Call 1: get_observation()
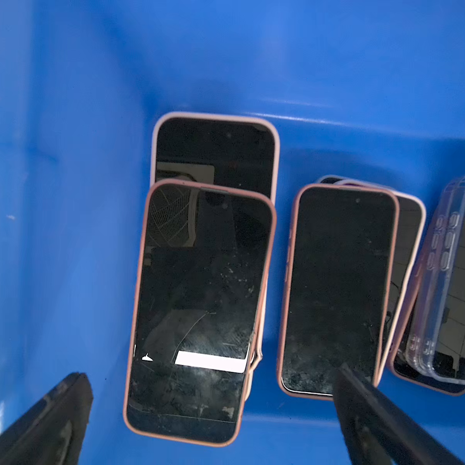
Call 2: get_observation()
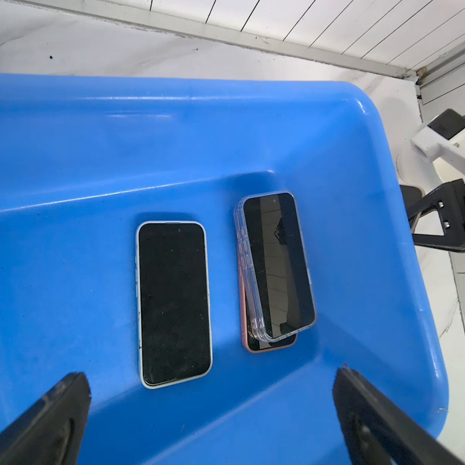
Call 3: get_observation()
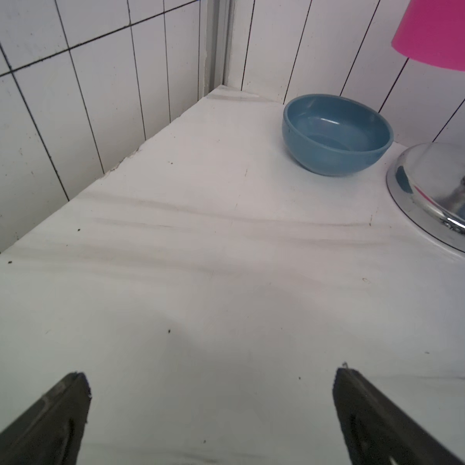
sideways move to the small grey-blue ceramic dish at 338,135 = 7.2 inches to the right.
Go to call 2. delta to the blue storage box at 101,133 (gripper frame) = 2.6 inches to the left, 2.5 inches up and 4.8 inches forward.
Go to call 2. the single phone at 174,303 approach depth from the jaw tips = 5.7 inches.
